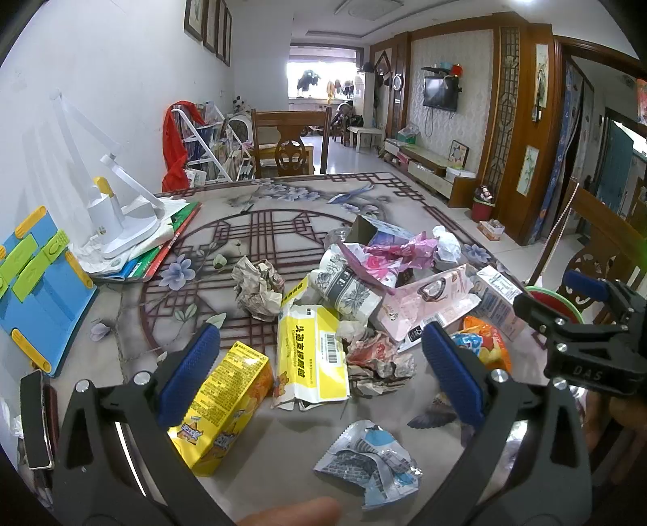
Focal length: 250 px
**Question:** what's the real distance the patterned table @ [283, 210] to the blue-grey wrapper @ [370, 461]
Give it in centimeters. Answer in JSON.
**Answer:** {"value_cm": 51.6}

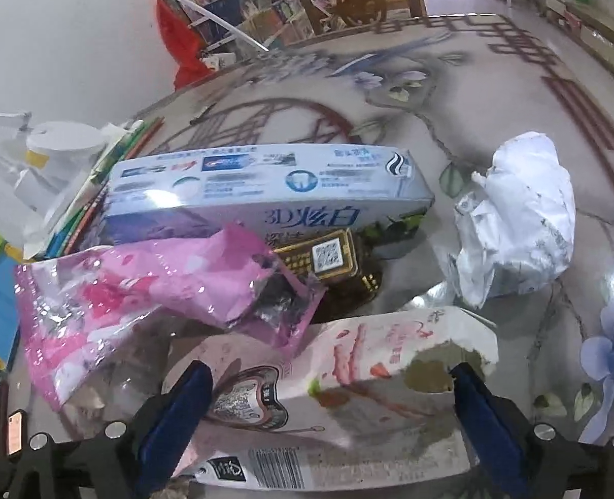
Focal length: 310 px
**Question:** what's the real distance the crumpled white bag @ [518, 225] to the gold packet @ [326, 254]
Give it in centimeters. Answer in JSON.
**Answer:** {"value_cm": 8.1}

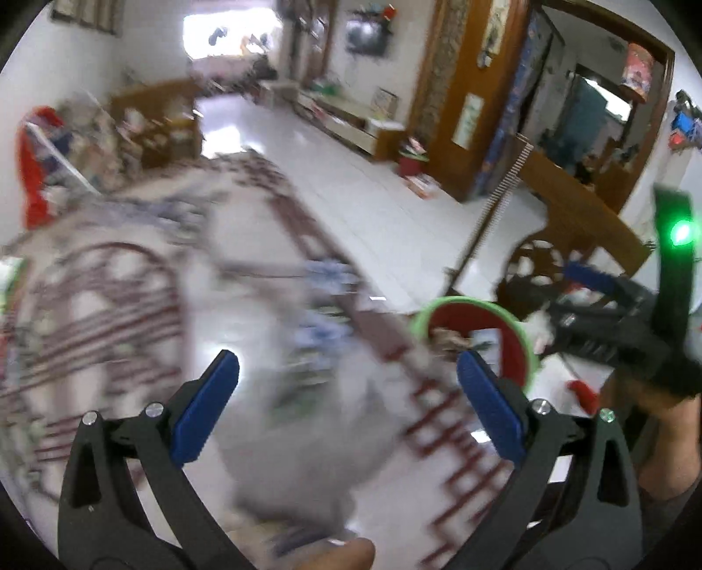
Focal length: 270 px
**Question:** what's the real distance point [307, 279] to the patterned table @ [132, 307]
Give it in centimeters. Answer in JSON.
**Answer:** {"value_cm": 25.0}

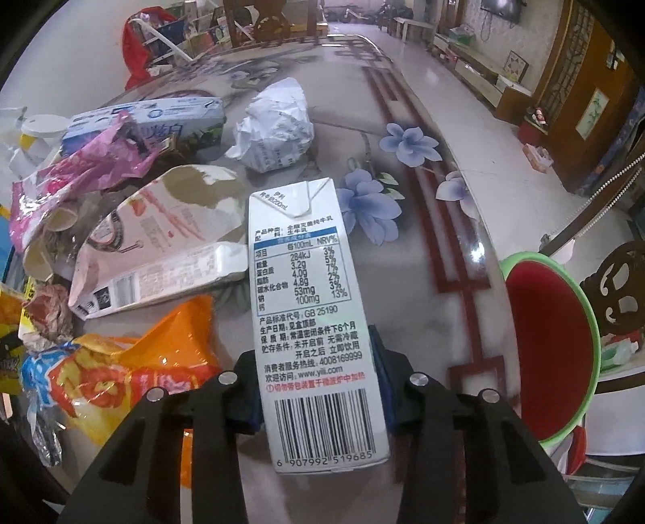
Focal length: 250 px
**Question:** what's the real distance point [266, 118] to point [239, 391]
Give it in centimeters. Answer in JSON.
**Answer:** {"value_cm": 16.3}

